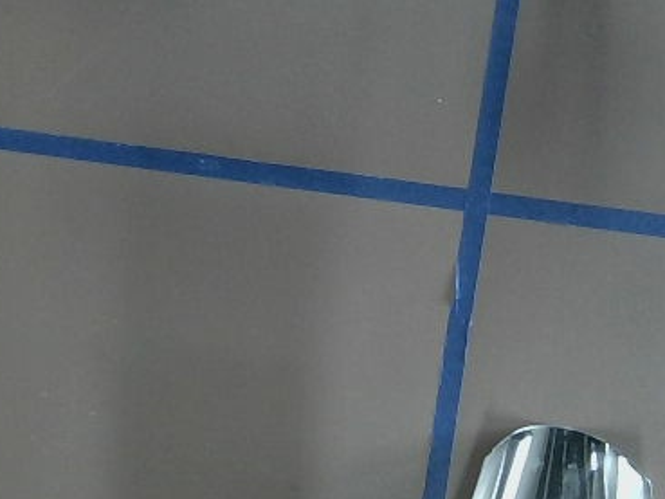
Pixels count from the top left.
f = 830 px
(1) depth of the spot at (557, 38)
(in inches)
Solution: 14.3 inches or so.
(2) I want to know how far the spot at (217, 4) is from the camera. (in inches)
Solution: I'd say 14.9 inches.
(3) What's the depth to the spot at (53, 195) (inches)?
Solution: It's 15.1 inches away.
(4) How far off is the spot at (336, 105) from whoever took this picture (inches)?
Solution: It's roughly 14.6 inches from the lens.
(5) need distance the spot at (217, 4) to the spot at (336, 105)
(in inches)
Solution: The distance is about 2.7 inches.
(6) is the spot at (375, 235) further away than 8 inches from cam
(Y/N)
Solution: Y.
